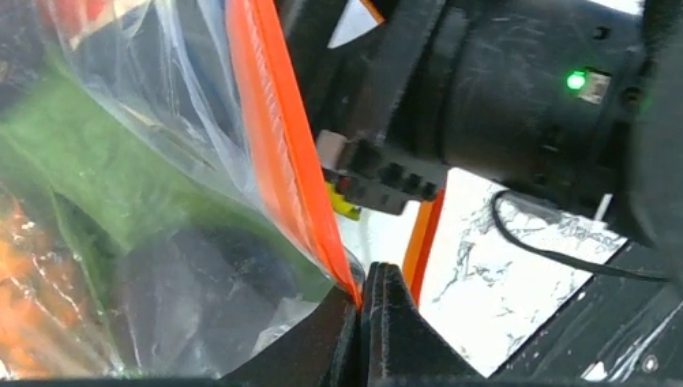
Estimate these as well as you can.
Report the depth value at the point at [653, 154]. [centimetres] Depth: 6.9 centimetres.
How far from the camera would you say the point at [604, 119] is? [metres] Roughly 0.132 metres from the viewpoint.
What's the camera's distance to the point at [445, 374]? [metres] It's about 0.078 metres away.
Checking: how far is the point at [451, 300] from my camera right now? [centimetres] Roughly 33.1 centimetres from the viewpoint.
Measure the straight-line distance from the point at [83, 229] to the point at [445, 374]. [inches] About 8.0 inches apart.
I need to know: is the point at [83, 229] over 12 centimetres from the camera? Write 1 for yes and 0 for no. 1
